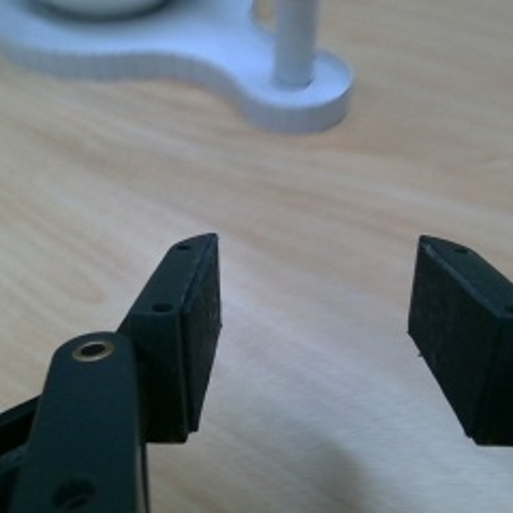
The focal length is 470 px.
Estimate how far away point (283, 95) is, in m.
0.219
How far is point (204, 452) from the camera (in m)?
0.126
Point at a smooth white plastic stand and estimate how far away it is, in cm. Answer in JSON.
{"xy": [199, 43], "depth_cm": 24.6}
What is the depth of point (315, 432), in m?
0.131
